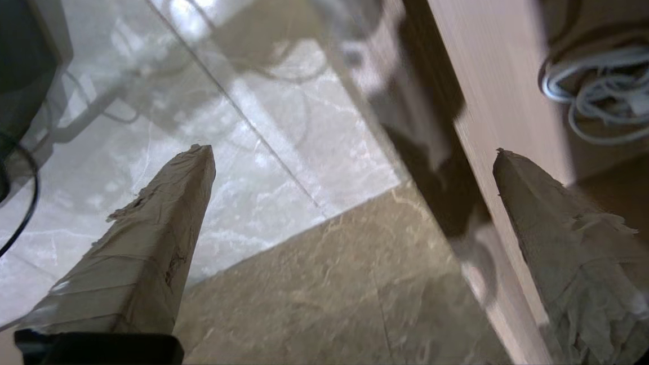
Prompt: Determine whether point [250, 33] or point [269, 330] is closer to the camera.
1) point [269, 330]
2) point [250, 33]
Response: 2

